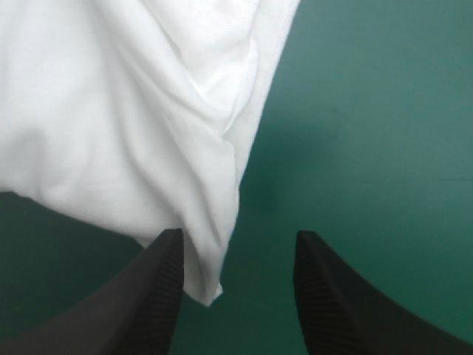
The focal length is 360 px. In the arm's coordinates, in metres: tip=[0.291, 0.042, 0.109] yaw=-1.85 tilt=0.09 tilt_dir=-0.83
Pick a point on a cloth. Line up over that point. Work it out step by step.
Cloth: pixel (131, 99)
Where the gripper would land: (237, 237)
Error right in the picture: about -0.037 m
Error up in the picture: about 0.050 m
Picture right, in the arm's axes = (cos(yaw), sin(yaw)) = (cos(-1.85), sin(-1.85)) = (-0.276, -0.961)
Picture up, in the arm's axes = (-sin(yaw), cos(yaw)) = (0.961, -0.276)
Move = error right * picture right + error up * picture up = -0.037 * (-0.276, -0.961) + 0.050 * (0.961, -0.276) = (0.058, 0.022) m
Target = tip + move = (0.291, 0.042) + (0.058, 0.022) = (0.349, 0.064) m
Length of the move = sqrt(0.058^2 + 0.022^2) = 0.062 m
Lined up already (within 0.02 m)? 0.062 >= 0.02, so no
